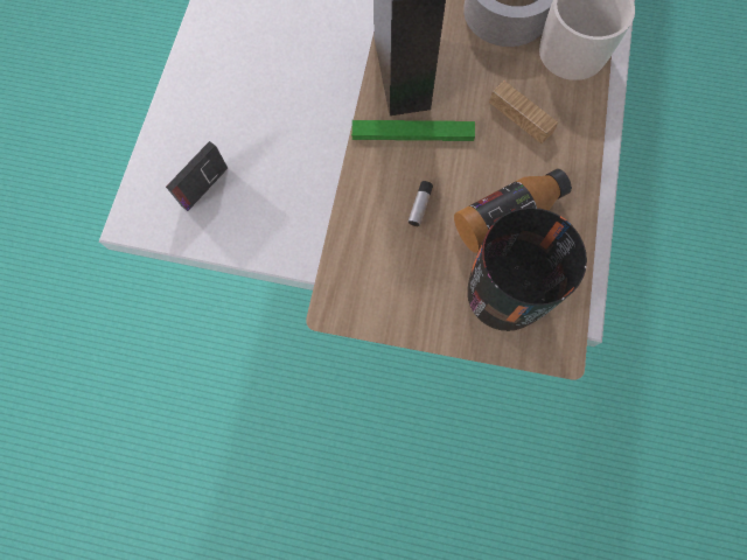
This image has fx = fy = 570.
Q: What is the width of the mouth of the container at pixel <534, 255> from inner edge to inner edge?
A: Around 8.6 centimetres.
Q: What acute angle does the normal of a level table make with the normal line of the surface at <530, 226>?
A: Around 89 degrees.
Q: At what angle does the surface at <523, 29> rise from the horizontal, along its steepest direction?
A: Around 90 degrees.
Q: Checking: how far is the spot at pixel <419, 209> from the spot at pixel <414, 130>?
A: Around 10.1 centimetres.
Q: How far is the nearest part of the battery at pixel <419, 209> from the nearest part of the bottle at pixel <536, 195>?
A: Around 3.4 centimetres.
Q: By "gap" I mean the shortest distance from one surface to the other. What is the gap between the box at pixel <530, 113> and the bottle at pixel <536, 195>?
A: Around 4.6 centimetres.
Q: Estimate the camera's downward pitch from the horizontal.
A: Around 73 degrees.
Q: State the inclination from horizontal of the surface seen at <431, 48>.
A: Around 90 degrees.
